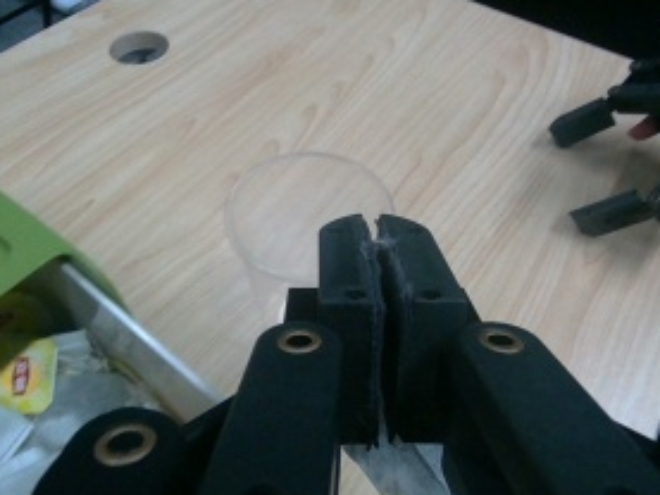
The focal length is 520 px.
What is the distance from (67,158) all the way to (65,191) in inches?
1.26

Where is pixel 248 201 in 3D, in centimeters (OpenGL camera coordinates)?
(-3.6, 2.1, -23.1)

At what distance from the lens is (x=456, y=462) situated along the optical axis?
78 millimetres

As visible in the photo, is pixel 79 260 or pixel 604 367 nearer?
pixel 79 260

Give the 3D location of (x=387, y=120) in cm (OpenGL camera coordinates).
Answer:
(4.3, 9.7, -39.3)

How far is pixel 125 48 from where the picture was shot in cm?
45.1

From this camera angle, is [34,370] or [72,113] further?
[72,113]

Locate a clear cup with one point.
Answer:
(310,210)

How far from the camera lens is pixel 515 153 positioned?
1.238 ft

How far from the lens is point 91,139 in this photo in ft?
1.209

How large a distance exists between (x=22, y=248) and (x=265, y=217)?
110 millimetres

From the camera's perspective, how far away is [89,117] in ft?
1.252

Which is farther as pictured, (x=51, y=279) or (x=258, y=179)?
(x=258, y=179)

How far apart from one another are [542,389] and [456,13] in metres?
0.494

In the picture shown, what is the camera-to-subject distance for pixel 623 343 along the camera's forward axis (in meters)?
0.290

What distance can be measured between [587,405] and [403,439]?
0.107 feet

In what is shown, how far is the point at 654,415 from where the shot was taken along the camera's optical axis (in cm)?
26.6

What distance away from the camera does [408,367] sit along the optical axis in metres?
0.082
